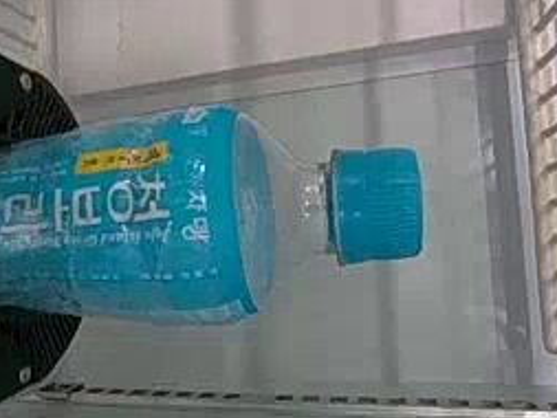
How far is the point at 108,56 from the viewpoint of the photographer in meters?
0.301

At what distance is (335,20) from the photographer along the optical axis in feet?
0.906

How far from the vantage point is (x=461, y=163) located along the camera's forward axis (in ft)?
0.875

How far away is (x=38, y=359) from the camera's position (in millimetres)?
142

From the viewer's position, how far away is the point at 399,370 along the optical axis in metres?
0.264

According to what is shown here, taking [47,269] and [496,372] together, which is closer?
[47,269]

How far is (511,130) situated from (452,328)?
110 mm

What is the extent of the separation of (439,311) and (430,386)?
0.130 ft

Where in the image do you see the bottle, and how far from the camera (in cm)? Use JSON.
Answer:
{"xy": [139, 227], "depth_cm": 11.7}

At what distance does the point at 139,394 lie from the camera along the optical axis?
0.265m

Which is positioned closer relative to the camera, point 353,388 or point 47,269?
point 47,269

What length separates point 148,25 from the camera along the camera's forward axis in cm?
29.7

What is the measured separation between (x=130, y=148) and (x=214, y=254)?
0.128 feet

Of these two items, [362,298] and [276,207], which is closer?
[276,207]

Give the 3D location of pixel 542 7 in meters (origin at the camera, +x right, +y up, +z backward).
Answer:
(0.124, 0.095, -0.238)

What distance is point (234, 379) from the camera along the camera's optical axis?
278mm

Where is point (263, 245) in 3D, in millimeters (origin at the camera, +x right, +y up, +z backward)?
(-4, -10, -126)
